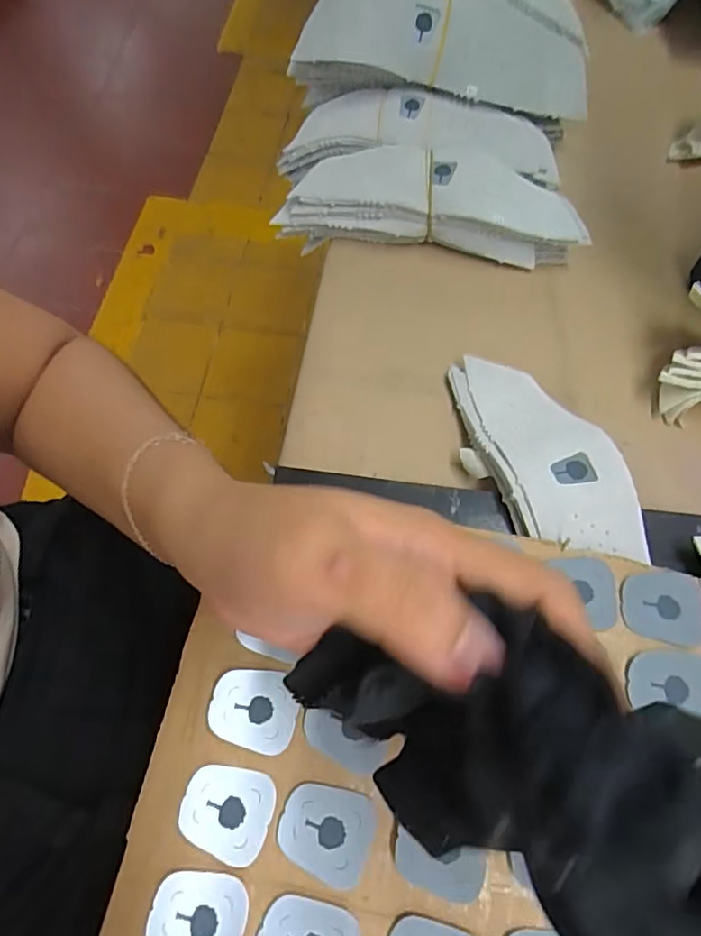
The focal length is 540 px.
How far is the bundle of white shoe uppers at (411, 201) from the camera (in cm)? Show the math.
Edges: (286, 199), (590, 238)
Actual size ≈ 22.4 cm
Apparent size = √((590 - 286)² + (238 - 199)²) = 306 px
Depth = focal length · actual size / apparent size = 540 · 22.4 / 306 = 39.5 cm
